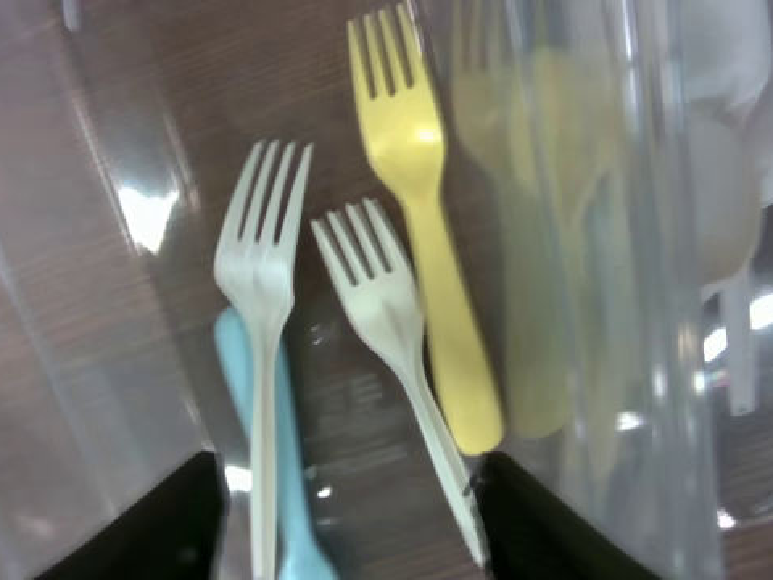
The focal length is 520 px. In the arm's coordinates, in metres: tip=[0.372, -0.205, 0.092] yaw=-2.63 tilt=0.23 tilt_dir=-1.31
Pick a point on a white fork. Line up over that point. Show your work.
White fork: at (253, 266)
Spot straight below the gripper: (339, 317)
Error right in the image: about -0.029 m
Error up in the image: about 0.021 m
Image right, in the arm's axes = (cos(yaw), sin(yaw)) = (cos(-2.63), sin(-2.63)) = (-0.872, -0.490)
Image up, in the arm's axes = (-sin(yaw), cos(yaw)) = (0.490, -0.872)
Move = error right * image right + error up * image up = -0.029 * (-0.872, -0.490) + 0.021 * (0.490, -0.872) = (0.036, -0.004) m
New position = tip + move = (0.372, -0.205) + (0.036, -0.004) = (0.408, -0.209) m
Distance to move = sqrt(0.036^2 + (-0.004)^2) = 0.036 m
Lined up to begin with (within 0.02 m)? 0.036 >= 0.02, so no
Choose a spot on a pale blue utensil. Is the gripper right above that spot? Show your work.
Pale blue utensil: at (235, 364)
Spot straight below the gripper: (339, 317)
Error right in the image: about -0.037 m
Error up in the image: about -0.016 m
Image right, in the arm's axes = (cos(yaw), sin(yaw)) = (cos(-2.63), sin(-2.63)) = (-0.872, -0.490)
Image up, in the arm's axes = (-sin(yaw), cos(yaw)) = (0.490, -0.872)
Move = error right * image right + error up * image up = -0.037 * (-0.872, -0.490) + (-0.016) * (0.490, -0.872) = (0.024, 0.032) m
New position = tip + move = (0.372, -0.205) + (0.024, 0.032) = (0.396, -0.173) m
Distance to move = sqrt(0.024^2 + 0.032^2) = 0.040 m
Lined up (within 0.02 m)? 0.040 >= 0.02, so no
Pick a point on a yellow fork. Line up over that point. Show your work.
Yellow fork: at (396, 103)
Spot straight below the gripper: (339, 317)
Error right in the image: about 0.018 m
Error up in the image: about 0.075 m
Image right, in the arm's axes = (cos(yaw), sin(yaw)) = (cos(-2.63), sin(-2.63)) = (-0.872, -0.490)
Image up, in the arm's axes = (-sin(yaw), cos(yaw)) = (0.490, -0.872)
Move = error right * image right + error up * image up = 0.018 * (-0.872, -0.490) + 0.075 * (0.490, -0.872) = (0.021, -0.074) m
New position = tip + move = (0.372, -0.205) + (0.021, -0.074) = (0.393, -0.279) m
Distance to move = sqrt(0.021^2 + (-0.074)^2) = 0.077 m
Lined up to begin with (within 0.02 m)? 0.077 >= 0.02, so no
